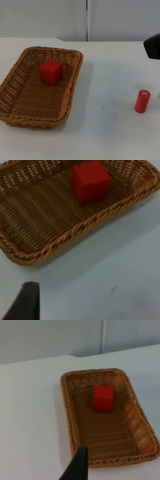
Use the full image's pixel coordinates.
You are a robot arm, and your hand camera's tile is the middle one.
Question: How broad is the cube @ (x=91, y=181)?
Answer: Approximately 0.066 m.

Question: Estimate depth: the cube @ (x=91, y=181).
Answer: Approximately 0.464 m.

